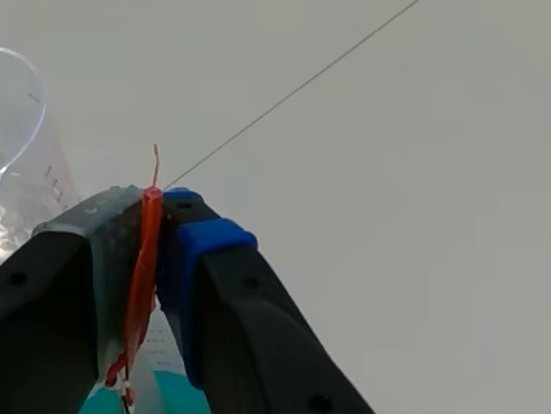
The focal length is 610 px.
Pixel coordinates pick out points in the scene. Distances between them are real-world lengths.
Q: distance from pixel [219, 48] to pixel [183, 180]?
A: 0.103 metres
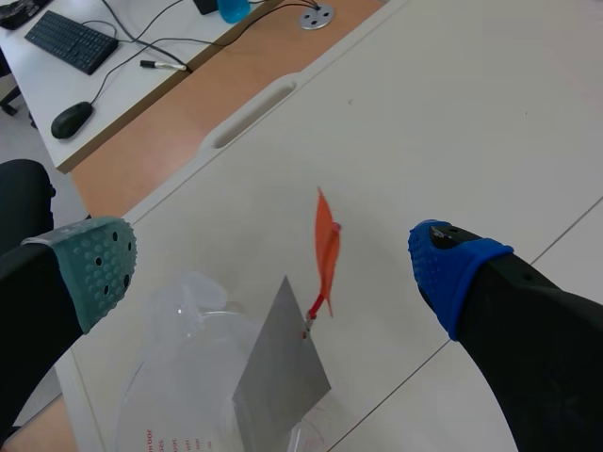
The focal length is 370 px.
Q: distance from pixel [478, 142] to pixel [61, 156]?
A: 0.824 metres
